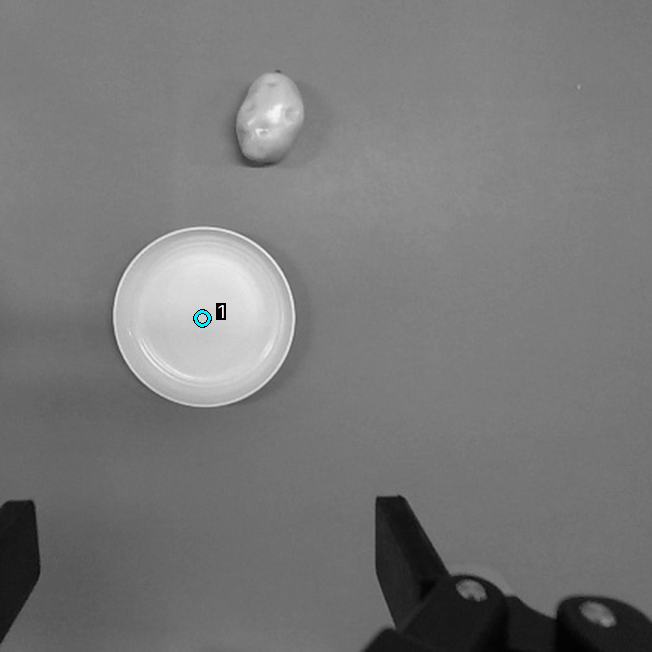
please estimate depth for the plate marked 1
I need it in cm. 63.8
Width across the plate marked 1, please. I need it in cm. 20.0
